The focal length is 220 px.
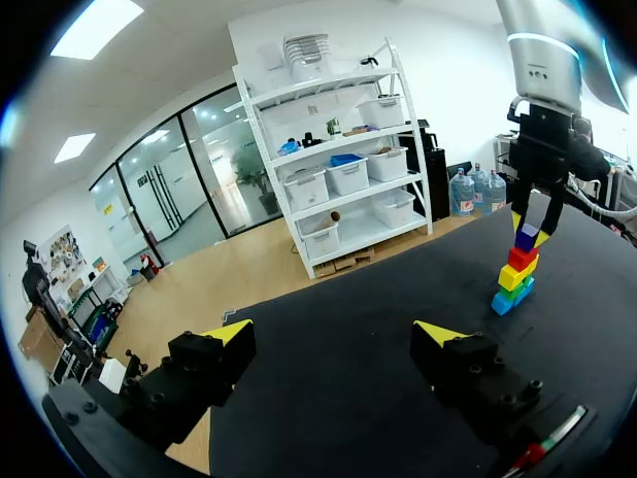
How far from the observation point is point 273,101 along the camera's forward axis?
1.404 meters

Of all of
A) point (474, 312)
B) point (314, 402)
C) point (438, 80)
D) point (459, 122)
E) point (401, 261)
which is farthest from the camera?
point (459, 122)

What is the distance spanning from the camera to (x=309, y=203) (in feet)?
5.034

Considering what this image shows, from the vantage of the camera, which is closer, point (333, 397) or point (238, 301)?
point (333, 397)

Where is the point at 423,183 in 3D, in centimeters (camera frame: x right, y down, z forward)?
(84.2, -45.5, 157.9)

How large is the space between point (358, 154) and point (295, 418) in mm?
1772

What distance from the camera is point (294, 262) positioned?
2096 millimetres

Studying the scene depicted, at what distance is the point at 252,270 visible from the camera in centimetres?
219.8

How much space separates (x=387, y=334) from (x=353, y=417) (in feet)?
0.511

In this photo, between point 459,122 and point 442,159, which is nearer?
point 442,159

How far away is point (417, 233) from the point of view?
6.011 ft

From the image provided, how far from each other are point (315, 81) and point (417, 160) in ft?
3.367

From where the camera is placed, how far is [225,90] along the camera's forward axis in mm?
2244

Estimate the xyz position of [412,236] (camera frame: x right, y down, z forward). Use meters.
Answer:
(0.844, -0.026, 1.822)

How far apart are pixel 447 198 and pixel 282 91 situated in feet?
5.706

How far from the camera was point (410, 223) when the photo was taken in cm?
173.3

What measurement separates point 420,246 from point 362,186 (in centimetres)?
110.2

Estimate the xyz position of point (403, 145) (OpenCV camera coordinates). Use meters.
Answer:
(0.781, -0.879, 1.786)

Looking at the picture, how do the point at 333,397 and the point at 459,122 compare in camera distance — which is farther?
the point at 459,122

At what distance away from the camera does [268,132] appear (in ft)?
5.479

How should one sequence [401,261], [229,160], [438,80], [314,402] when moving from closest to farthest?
[314,402], [401,261], [438,80], [229,160]

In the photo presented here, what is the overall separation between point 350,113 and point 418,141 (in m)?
0.668

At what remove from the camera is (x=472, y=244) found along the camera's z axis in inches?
17.30
